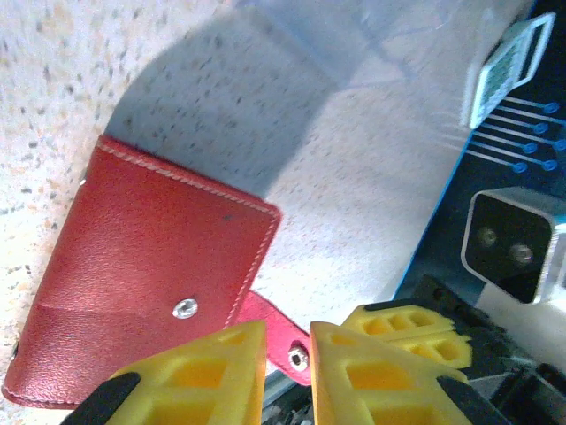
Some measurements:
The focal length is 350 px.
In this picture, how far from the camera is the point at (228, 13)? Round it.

0.14 m

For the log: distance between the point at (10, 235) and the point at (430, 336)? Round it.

0.16 m

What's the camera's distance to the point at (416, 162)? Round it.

0.43 m

